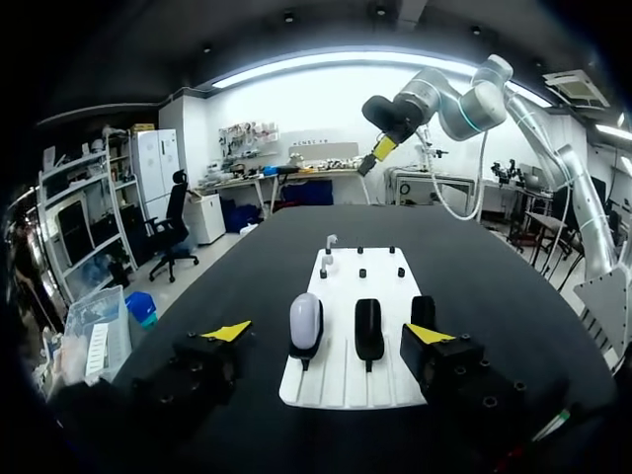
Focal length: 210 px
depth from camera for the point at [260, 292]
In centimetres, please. 30.7
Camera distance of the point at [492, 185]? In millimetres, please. 2157
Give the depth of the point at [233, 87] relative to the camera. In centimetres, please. 257.8
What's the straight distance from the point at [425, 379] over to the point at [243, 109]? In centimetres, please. 392.6
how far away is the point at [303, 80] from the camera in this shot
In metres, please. 2.485
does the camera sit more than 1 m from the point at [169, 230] yes
